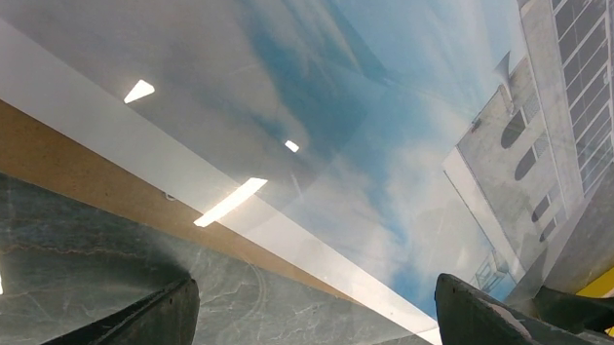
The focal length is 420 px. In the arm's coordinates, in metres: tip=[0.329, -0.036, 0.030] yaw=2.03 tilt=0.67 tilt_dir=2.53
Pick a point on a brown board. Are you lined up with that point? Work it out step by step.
Brown board: at (15, 143)
Where the gripper would land if it went straight down: (278, 253)
Offset right in the picture ≈ -0.069 m
Offset up in the picture ≈ 0.062 m
Picture right, in the arm's axes = (cos(yaw), sin(yaw)) = (cos(2.03), sin(2.03)) = (-0.443, 0.896)
Picture up, in the arm's axes = (-sin(yaw), cos(yaw)) = (-0.896, -0.443)
Move = offset right × picture right + offset up × picture up = -0.069 × (-0.443, 0.896) + 0.062 × (-0.896, -0.443) = (-0.025, -0.089) m
Goal = tip + move = (0.329, -0.036) + (-0.025, -0.089) = (0.304, -0.125) m
Length of the move = √((-0.025)² + (-0.089)²) = 0.092 m
Lined up (within 0.02 m)? 0.092 ≥ 0.02, so no
